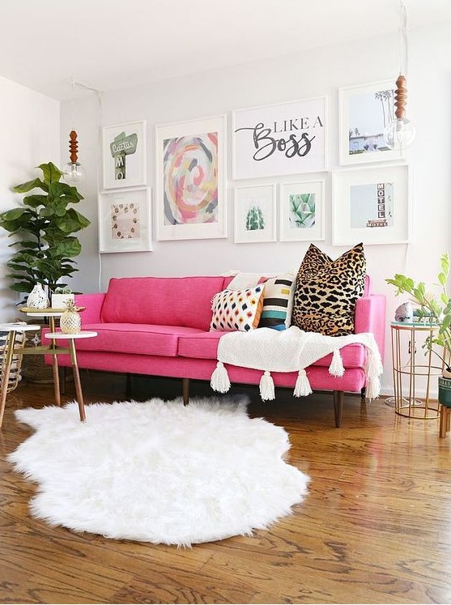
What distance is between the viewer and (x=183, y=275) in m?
4.44

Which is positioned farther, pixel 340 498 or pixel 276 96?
pixel 276 96

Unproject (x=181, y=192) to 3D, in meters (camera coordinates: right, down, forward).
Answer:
(-0.37, -0.94, 4.39)

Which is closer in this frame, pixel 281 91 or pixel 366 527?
pixel 366 527

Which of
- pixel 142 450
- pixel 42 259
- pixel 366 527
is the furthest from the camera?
pixel 42 259

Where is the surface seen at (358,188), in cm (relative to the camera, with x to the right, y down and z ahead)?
(97, -83, 376)

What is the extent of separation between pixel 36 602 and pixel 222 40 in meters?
3.67

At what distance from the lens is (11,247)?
14.6ft

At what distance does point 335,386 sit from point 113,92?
3.46m

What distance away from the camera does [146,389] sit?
3.92m

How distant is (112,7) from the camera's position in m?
3.33

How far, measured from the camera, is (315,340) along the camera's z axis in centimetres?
281

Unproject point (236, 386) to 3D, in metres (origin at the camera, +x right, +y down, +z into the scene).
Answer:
(0.08, 0.63, 3.88)

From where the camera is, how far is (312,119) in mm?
3904

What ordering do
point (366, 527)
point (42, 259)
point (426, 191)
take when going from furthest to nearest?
point (42, 259)
point (426, 191)
point (366, 527)

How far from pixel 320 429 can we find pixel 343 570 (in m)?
1.40

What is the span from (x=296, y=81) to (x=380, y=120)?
2.48 ft

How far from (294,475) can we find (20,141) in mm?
3926

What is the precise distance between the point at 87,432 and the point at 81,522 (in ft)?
3.29

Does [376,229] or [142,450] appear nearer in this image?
[142,450]

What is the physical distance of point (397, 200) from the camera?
143 inches

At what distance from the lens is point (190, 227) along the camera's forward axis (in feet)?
14.3

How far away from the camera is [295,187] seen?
3.97 m
